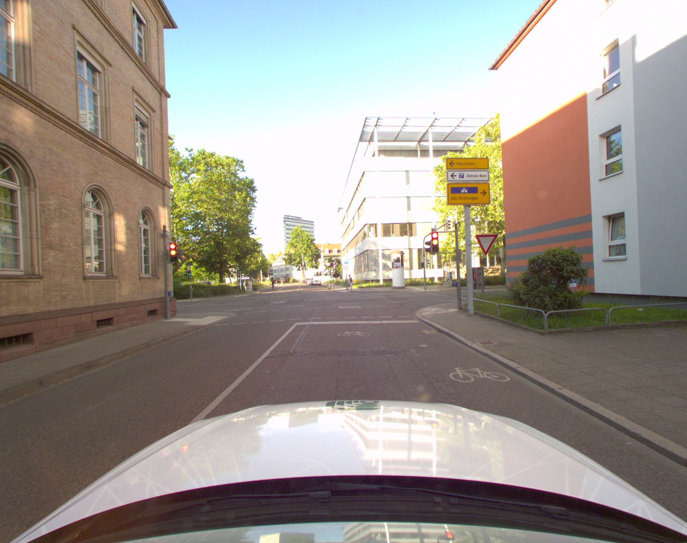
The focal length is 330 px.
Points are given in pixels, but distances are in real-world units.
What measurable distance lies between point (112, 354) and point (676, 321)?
42.1 feet

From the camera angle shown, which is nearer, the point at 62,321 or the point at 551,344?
the point at 551,344

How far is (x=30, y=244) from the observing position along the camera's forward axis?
25.8ft

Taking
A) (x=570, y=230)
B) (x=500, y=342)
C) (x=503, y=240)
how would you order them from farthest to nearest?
(x=503, y=240)
(x=570, y=230)
(x=500, y=342)

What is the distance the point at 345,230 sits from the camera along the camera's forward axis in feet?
258

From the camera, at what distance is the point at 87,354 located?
7415 millimetres

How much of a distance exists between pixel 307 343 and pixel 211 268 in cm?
4327

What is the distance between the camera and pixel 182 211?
28.5m

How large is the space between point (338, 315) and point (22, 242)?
9.36 m

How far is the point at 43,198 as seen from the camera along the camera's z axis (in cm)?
819

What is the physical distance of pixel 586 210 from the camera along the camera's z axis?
39.0ft

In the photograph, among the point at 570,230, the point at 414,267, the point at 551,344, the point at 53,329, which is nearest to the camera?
the point at 551,344

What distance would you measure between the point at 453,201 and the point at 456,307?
506 centimetres

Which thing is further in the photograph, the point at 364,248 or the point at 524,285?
the point at 364,248

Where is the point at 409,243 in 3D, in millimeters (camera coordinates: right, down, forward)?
(9652, -3939, 47491)

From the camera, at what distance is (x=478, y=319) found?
1013cm

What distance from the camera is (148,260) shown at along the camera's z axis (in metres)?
13.8

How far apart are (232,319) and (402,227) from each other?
141 feet

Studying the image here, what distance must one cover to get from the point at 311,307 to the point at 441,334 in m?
9.34

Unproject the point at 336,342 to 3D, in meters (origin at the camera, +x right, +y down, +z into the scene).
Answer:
(-0.15, 1.67, 7.77)

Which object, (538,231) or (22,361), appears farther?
(538,231)

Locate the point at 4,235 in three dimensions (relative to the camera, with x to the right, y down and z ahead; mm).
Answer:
(-7586, -801, 7476)

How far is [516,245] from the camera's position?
53.0 feet
